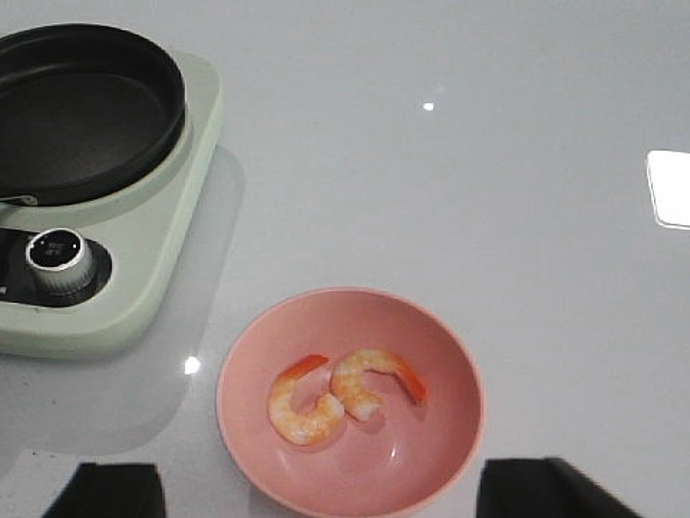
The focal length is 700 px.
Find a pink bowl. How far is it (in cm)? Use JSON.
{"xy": [382, 468], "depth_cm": 38.4}
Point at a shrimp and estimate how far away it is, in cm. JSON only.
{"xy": [304, 429], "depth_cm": 39.1}
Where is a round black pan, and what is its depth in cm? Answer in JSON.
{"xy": [59, 114], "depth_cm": 48.3}
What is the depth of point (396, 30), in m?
0.638
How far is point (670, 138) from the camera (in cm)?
55.4
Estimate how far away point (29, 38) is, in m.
0.498
